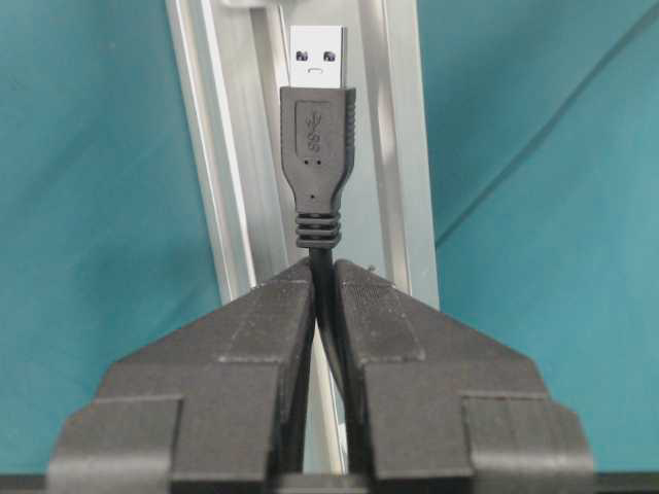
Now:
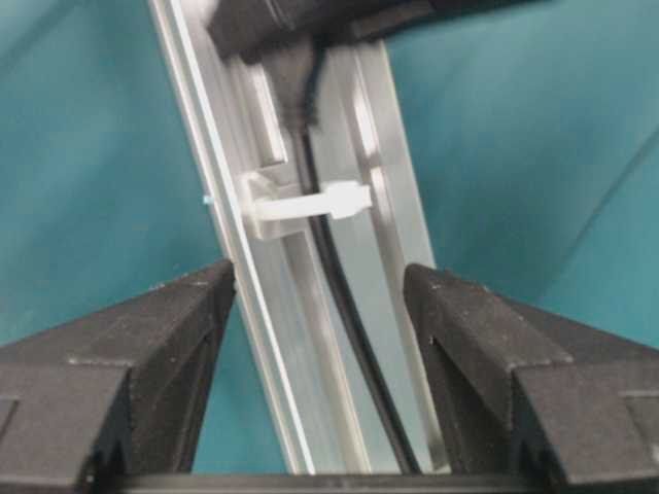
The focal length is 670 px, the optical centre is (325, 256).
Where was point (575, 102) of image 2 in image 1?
out of view
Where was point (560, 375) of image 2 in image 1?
on the gripper
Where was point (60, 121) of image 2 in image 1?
out of view
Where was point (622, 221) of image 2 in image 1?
[608, 100]
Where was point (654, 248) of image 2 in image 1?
[634, 137]
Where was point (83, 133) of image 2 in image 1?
out of view
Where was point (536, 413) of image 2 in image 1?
on the gripper
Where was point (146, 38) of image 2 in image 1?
out of view
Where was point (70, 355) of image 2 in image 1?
on the gripper
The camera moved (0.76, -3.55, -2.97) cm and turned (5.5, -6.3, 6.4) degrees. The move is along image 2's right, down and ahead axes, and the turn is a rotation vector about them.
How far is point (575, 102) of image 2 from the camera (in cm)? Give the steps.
In image 1: out of view, so can't triangulate
Depth by eye ≈ 26.8 cm
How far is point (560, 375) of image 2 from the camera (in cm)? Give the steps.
In image 1: it moves with the camera, so can't triangulate
Depth by eye ≈ 8.1 cm
